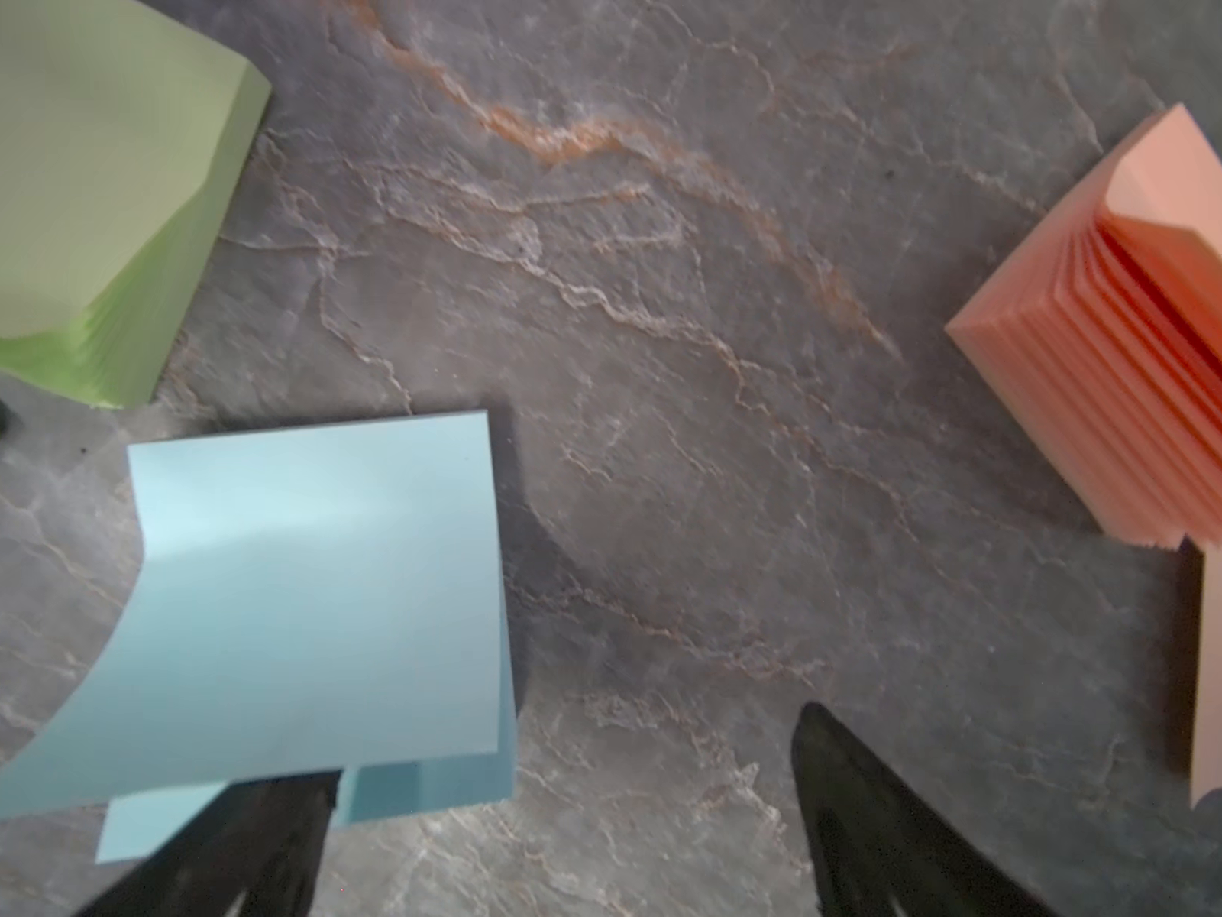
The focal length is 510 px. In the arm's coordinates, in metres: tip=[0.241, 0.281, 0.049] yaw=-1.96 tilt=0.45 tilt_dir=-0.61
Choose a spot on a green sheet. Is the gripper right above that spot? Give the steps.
Green sheet: at (41, 138)
Spot straight below the gripper: (549, 651)
Offset right in the image ≈ -0.105 m
Offset up in the image ≈ 0.107 m
Image right, in the arm's axes = (cos(yaw), sin(yaw)) = (cos(-1.96), sin(-1.96)) = (-0.379, -0.925)
Image up, in the arm's axes = (-sin(yaw), cos(yaw)) = (0.925, -0.379)
Move = offset right · image right + offset up · image up = -0.105 · (-0.379, -0.925) + 0.107 · (0.925, -0.379) = (0.139, 0.057) m
Goal = tip + move = (0.241, 0.281) + (0.139, 0.057) = (0.380, 0.338) m
Distance to move = √(0.139² + 0.057²) = 0.150 m
Lined up (within 0.02 m)? 0.150 ≥ 0.02, so no
